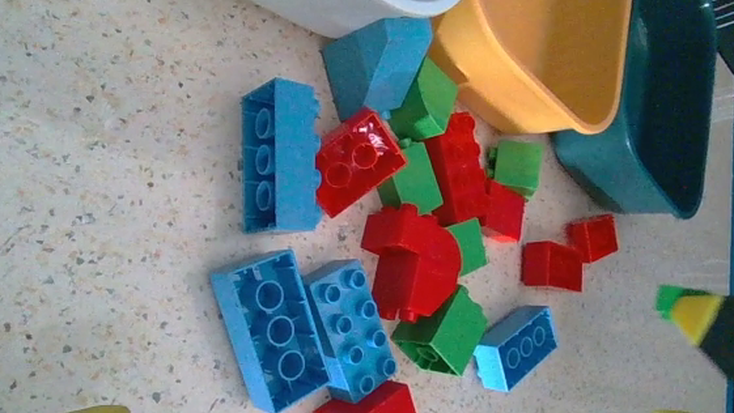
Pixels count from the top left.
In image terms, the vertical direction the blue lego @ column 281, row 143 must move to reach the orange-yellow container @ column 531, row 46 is up.
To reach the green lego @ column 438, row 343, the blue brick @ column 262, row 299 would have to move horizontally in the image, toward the right.
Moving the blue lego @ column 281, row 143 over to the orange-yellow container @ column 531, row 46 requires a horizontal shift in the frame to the right.
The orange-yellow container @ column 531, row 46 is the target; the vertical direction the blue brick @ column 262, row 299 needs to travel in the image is up.
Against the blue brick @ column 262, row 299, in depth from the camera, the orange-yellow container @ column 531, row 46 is farther.
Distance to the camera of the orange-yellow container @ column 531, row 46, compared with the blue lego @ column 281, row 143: farther.
